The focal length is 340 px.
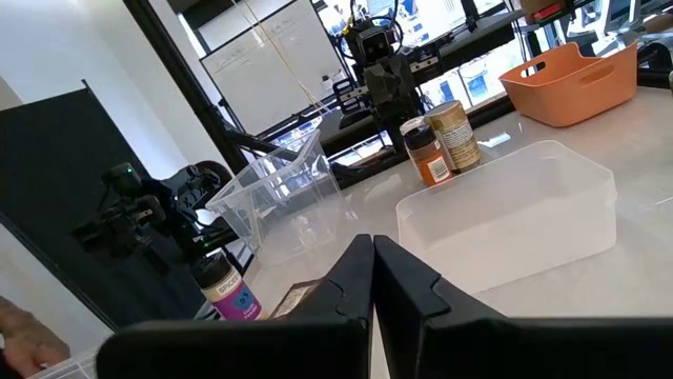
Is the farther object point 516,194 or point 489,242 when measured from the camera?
point 516,194

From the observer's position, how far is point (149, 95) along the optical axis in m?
3.027

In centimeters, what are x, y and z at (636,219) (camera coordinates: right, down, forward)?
(26.5, 2.7, 30.5)

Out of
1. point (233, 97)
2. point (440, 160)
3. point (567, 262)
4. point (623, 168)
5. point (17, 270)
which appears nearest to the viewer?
point (567, 262)

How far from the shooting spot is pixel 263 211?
0.552 m

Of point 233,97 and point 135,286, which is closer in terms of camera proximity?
point 135,286

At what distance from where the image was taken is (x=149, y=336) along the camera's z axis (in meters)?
0.035

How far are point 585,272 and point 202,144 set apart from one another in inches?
129.53

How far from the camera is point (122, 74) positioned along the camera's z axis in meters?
2.904

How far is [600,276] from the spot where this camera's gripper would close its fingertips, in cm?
26.1

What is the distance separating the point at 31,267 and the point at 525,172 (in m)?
2.311

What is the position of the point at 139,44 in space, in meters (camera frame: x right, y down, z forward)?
(-1.741, -1.238, 2.888)

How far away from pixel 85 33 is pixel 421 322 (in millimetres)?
3594

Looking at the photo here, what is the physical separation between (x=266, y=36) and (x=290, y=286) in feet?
8.757

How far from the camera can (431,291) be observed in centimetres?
6.8

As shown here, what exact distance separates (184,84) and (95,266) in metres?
1.528

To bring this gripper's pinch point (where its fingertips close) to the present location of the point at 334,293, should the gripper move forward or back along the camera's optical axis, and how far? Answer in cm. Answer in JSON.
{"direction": "back", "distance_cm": 4.2}

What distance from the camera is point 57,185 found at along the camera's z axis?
1.723 meters

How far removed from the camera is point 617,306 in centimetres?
24.5

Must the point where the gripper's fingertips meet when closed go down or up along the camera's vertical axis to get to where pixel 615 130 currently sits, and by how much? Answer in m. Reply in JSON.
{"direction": "up", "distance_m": 0.097}

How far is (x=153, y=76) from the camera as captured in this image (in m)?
2.961

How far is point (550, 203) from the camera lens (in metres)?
0.381

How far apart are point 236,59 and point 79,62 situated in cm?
114.4

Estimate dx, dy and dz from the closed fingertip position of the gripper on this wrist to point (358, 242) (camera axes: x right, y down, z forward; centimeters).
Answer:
(-0.6, -0.3, -1.0)

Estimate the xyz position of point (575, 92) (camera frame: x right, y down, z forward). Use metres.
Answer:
(0.336, -0.141, 0.488)

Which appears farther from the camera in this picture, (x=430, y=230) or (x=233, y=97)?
(x=233, y=97)

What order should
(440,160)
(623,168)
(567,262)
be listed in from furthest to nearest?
(440,160) > (623,168) > (567,262)
